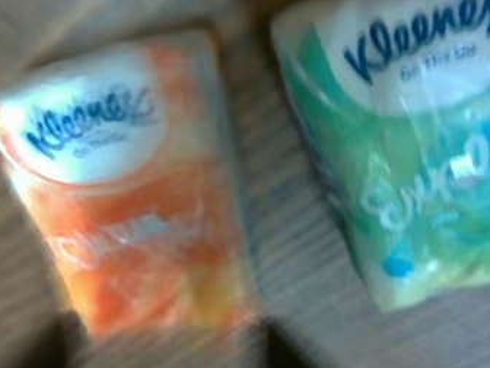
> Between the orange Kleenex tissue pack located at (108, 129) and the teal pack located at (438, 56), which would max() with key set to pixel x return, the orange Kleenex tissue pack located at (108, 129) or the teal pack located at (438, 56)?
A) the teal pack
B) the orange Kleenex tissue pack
A)
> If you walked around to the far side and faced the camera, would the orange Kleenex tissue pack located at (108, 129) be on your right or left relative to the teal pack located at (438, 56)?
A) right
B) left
A)
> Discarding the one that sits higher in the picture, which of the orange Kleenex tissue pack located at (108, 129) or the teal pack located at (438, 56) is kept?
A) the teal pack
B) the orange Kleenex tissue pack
B)
